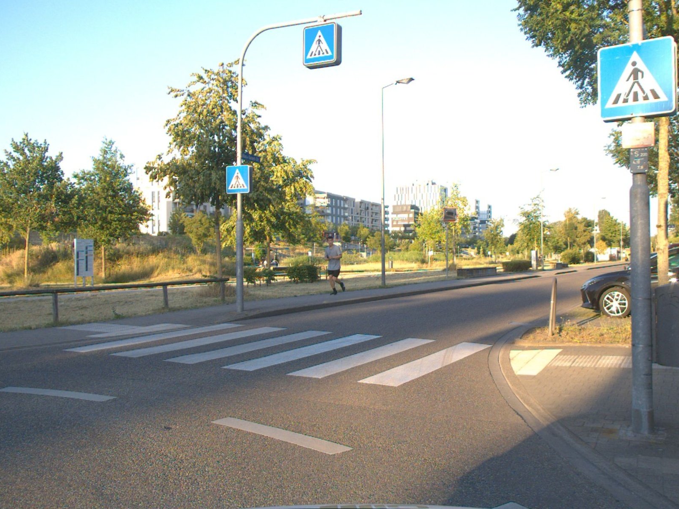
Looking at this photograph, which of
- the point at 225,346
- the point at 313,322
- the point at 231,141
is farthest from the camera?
the point at 231,141

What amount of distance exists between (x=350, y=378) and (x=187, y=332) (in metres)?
5.11

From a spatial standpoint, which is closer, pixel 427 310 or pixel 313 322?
pixel 313 322

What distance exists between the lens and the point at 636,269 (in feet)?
49.6

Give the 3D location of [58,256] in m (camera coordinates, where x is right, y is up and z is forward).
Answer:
(-18.03, -0.12, 43.90)

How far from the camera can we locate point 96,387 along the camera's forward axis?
7.72 metres

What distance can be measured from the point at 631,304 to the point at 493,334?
171 inches

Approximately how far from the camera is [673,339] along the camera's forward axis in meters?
10.7

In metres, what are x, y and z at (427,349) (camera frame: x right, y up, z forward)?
(1.37, -1.41, 10.70)

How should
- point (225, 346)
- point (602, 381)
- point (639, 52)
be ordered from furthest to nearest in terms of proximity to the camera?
point (225, 346), point (602, 381), point (639, 52)

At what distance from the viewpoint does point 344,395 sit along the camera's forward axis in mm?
7322

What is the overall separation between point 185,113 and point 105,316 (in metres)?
6.84

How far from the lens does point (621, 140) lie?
25083mm

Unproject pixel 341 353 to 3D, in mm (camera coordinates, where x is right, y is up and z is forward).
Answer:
(26, -1401, 10132)

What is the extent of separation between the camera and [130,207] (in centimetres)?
4148

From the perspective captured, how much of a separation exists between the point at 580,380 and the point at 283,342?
5.00 meters

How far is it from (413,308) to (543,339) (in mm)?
6764

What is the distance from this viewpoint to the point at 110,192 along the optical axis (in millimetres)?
39202

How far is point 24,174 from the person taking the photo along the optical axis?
31.3 m

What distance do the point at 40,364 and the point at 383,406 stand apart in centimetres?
493

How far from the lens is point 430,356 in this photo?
9972mm

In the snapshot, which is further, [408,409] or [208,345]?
[208,345]

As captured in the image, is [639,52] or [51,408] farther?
[51,408]
